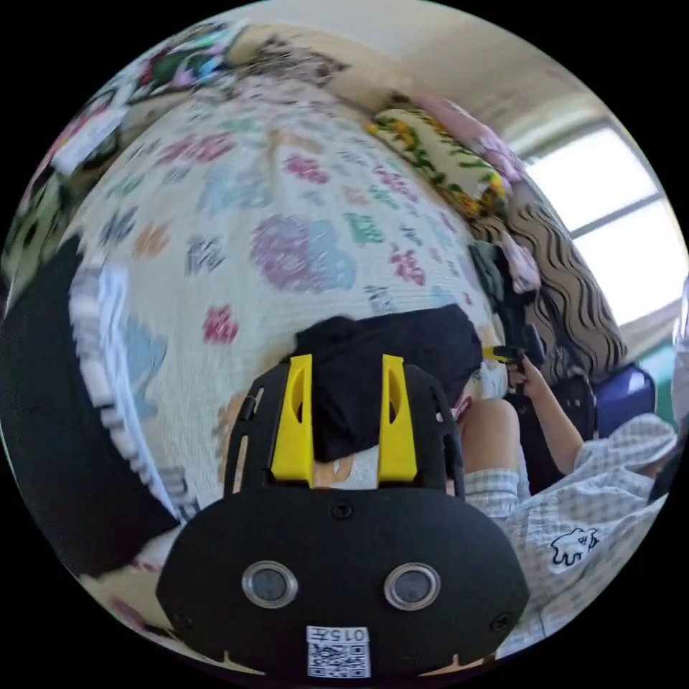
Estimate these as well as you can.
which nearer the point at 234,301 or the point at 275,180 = the point at 234,301
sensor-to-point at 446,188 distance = 28.7 in
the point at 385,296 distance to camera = 14.1 in
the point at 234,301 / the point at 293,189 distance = 10.7 in
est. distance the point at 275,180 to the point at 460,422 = 25.3 in
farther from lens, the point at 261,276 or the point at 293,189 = the point at 293,189
